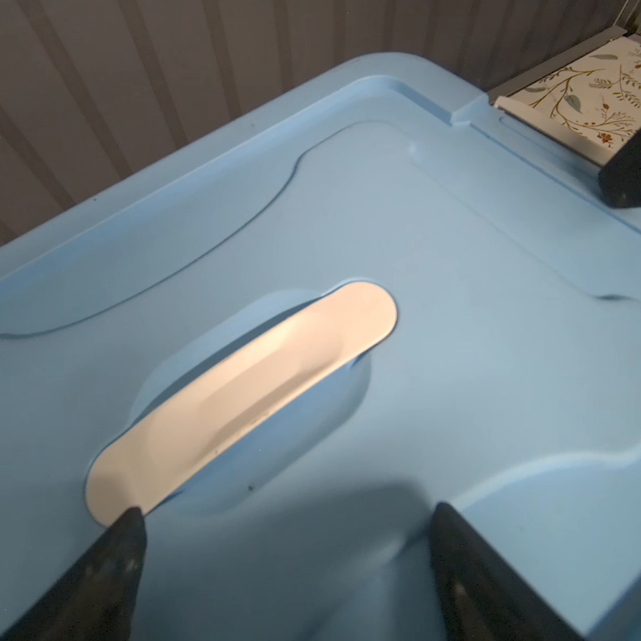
how much do i slide the jaws over and up or down so they're lined up on the blue lid
a: right 0.09 m / down 0.02 m
b: right 0.09 m / up 0.02 m
c: left 0.09 m / up 0.02 m
d: left 0.09 m / down 0.02 m
=> b
Along the approach direction, how far is the white handle past the fingertips?
a: 0.14 m
b: 0.31 m
c: 0.06 m
d: 0.03 m
=> d
how much left or right till im lined up with the white handle
a: right 0.02 m
b: left 0.02 m
=> b
With 0.05 m more along my pointing direction, would I still be short of the blue lid?
a: Yes
b: No
=> b
up/down in my cam frame to face the white handle
a: up
b: down
=> a
